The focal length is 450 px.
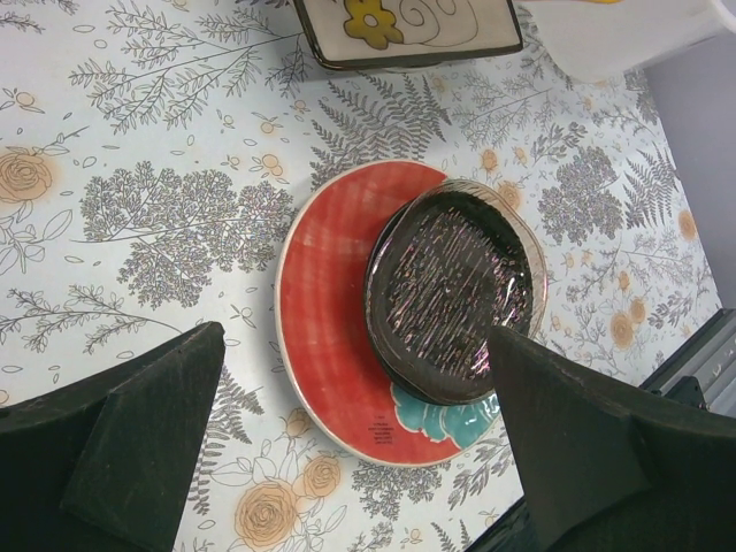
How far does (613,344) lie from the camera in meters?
0.472

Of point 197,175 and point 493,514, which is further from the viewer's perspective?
point 493,514

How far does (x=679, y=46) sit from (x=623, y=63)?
4.8 cm

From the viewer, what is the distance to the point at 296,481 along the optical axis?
0.946 feet

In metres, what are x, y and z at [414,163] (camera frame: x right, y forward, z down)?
(0.041, 0.333, -0.086)

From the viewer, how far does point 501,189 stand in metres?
0.419

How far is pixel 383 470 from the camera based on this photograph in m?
0.320

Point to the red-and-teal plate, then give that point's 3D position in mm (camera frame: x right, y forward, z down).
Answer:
(334, 311), at (-17, 302, 21)

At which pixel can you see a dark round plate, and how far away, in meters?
[449, 293], 0.320 meters

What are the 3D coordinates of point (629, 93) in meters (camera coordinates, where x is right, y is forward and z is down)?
(0.338, 0.557, -0.233)

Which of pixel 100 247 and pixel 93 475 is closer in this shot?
pixel 93 475

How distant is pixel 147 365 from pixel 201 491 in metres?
0.192

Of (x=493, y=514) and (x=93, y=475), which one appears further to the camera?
(x=493, y=514)

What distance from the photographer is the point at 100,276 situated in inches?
9.83

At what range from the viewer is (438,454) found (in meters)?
0.312

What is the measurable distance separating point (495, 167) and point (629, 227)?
0.215 meters

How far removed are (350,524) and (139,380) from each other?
0.839ft

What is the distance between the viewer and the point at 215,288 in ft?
0.918

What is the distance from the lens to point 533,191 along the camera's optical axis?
0.441 meters
